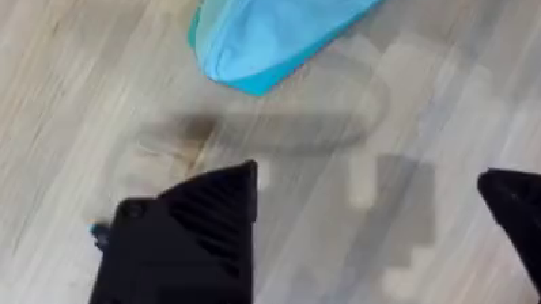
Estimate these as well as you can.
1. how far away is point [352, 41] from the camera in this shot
Close to 0.396 m.
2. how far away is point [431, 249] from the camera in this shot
Close to 0.389 m.
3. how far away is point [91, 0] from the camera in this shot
Close to 0.388 m.
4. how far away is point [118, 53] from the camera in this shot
Close to 0.386 m.
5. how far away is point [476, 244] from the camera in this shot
Close to 0.391 m.
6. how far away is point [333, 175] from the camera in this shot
Close to 0.389 m.
